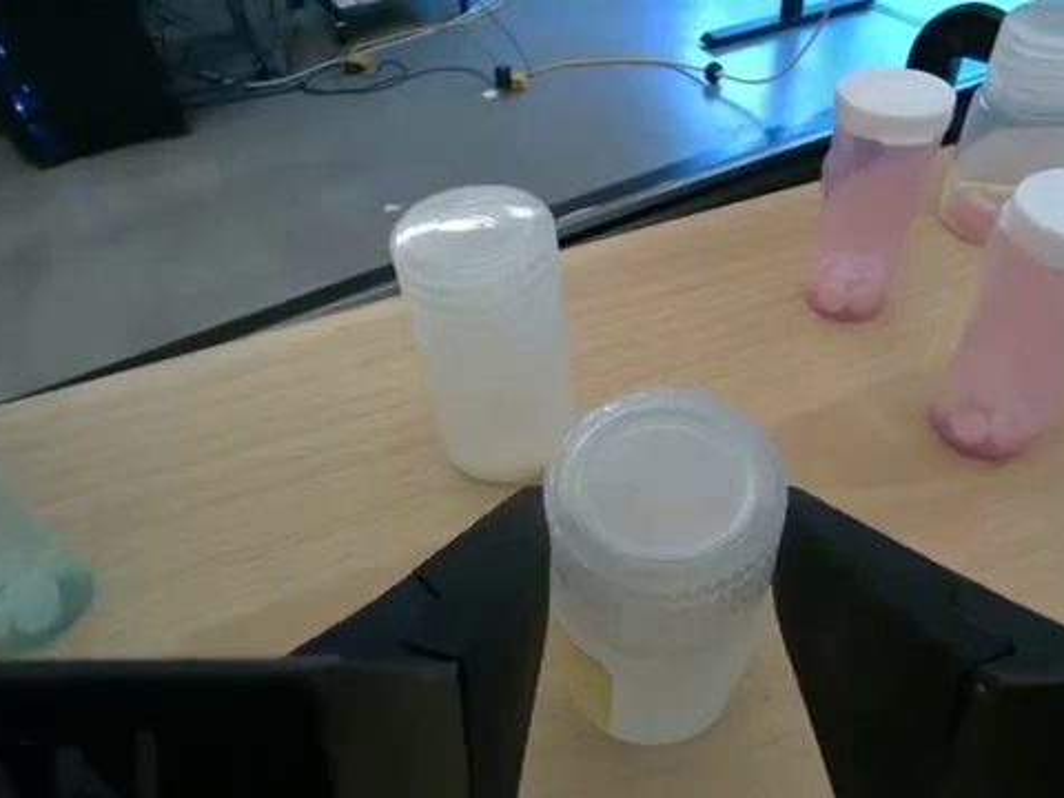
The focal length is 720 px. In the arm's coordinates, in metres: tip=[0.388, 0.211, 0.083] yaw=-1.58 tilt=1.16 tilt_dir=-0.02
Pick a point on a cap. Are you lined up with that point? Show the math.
Cap: at (577, 544)
Spot straight below the gripper: (660, 530)
Offset right in the picture ~ -0.012 m
Offset up in the picture ~ -0.013 m
Picture right, in the arm's axes = (cos(yaw), sin(yaw)) = (cos(-1.58), sin(-1.58)) = (-0.009, -1.000)
Picture up, in the arm's axes = (-sin(yaw), cos(yaw)) = (1.000, -0.009)
Move = offset right * picture right + offset up * picture up = -0.012 * (-0.009, -1.000) + (-0.013) * (1.000, -0.009) = (-0.013, 0.012) m
New position = tip + move = (0.388, 0.211) + (-0.013, 0.012) = (0.375, 0.223) m
Distance to move = sqrt((-0.013)**2 + 0.012**2) = 0.018 m
Lined up (within 0.02 m)? 0.018 < 0.02, so yes
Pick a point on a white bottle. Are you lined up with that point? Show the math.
White bottle: at (477, 333)
Spot straight below the gripper: (660, 530)
Offset right in the picture ~ -0.032 m
Offset up in the picture ~ 0.044 m
Picture right, in the arm's axes = (cos(yaw), sin(yaw)) = (cos(-1.58), sin(-1.58)) = (-0.009, -1.000)
Picture up, in the arm's axes = (-sin(yaw), cos(yaw)) = (1.000, -0.009)
Move = offset right * picture right + offset up * picture up = -0.032 * (-0.009, -1.000) + 0.044 * (1.000, -0.009) = (0.044, 0.032) m
New position = tip + move = (0.388, 0.211) + (0.044, 0.032) = (0.432, 0.243) m
Distance to move = sqrt(0.044**2 + 0.032**2) = 0.054 m
Lined up (within 0.02 m)? 0.054 >= 0.02, so no
